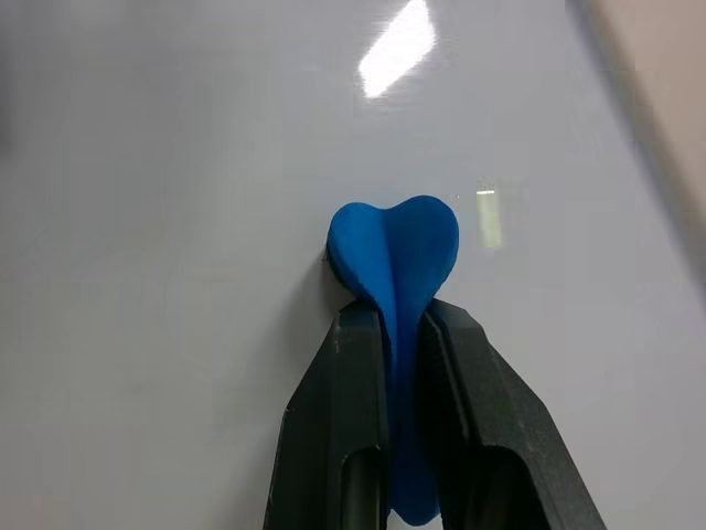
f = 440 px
the eraser at 393,260 or point 520,192 in front: The eraser at 393,260
point 640,184 depth: 0.13 m
point 383,119 camera distance: 0.12 m
point 299,453 camera distance: 0.06 m
depth to point 189,441: 0.09 m
